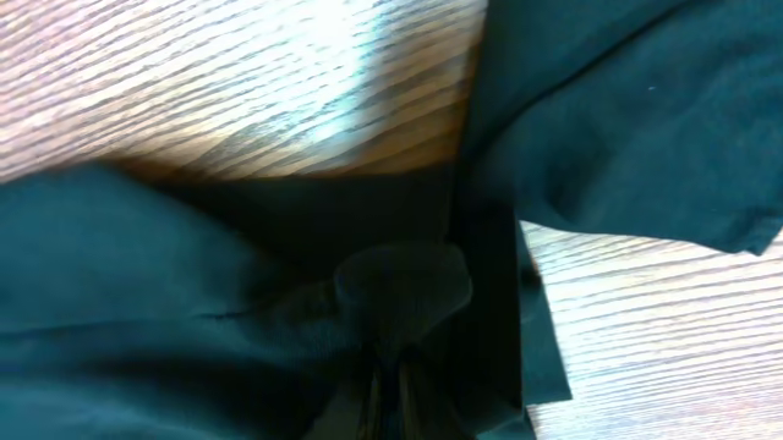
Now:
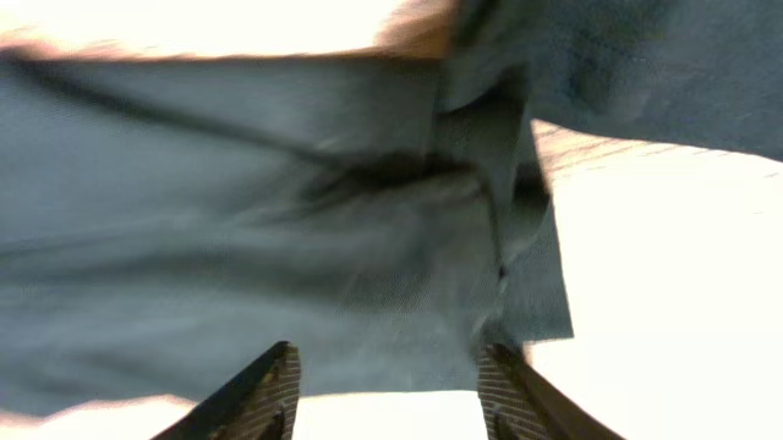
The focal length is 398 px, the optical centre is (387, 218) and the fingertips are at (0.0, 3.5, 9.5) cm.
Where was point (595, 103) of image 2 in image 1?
[568, 215]
